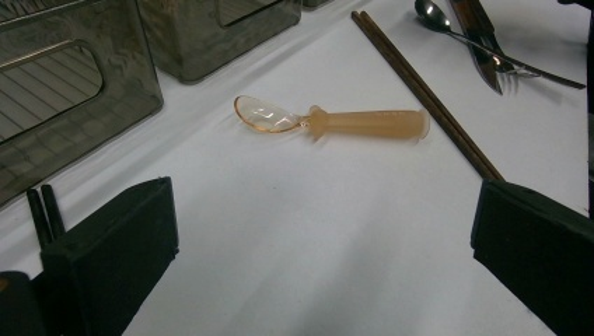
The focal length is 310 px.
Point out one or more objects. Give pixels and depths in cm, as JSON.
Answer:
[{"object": "translucent orange spoon", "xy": [350, 122], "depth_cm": 21.1}]

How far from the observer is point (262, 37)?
0.263m

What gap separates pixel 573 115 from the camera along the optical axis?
0.255 metres

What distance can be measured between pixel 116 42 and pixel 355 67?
18.2cm

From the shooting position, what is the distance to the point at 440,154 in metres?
0.208

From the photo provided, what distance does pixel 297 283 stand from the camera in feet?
0.469

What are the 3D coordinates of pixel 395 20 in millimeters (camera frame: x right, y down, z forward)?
(110, -165, 336)

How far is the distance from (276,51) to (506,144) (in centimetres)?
19.8

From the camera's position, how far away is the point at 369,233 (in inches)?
6.47

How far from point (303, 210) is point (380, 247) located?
45mm

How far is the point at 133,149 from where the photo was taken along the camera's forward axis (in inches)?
7.18

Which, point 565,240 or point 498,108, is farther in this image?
point 498,108

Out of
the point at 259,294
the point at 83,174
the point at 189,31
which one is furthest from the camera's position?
the point at 189,31

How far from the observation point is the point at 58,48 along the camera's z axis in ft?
0.440

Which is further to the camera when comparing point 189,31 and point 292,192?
point 189,31

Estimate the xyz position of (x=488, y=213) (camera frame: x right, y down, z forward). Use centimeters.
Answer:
(5.0, 1.2, 7.9)

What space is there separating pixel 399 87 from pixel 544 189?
0.125 meters

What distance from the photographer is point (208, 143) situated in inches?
7.55
